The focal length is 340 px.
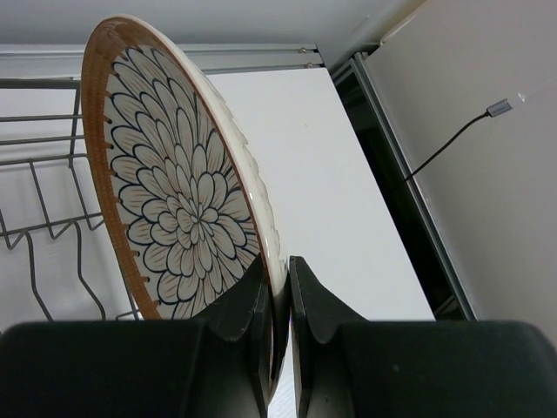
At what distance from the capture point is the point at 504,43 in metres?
0.567

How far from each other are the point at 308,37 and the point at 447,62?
0.269m

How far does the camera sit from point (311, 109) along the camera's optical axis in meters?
0.552

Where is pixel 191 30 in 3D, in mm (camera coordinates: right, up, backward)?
(-131, 254, -473)

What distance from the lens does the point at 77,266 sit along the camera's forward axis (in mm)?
318

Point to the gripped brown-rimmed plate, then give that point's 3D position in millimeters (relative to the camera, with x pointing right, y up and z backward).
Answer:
(175,200), at (-67, 8, -210)

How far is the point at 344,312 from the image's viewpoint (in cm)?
8.5

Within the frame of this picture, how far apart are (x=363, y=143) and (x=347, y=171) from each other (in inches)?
11.82

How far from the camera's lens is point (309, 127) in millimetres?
538

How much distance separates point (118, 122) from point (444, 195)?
684 mm

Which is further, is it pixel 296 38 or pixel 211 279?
pixel 296 38

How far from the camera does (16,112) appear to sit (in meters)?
0.326

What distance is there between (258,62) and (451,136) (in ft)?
1.349

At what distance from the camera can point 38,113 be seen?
33.7cm

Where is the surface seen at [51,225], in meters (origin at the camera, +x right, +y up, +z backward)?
(-0.216, -0.012, -0.314)

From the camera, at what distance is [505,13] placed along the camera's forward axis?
554mm

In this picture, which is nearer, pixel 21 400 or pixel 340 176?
pixel 21 400

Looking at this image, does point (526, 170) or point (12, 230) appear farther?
point (526, 170)
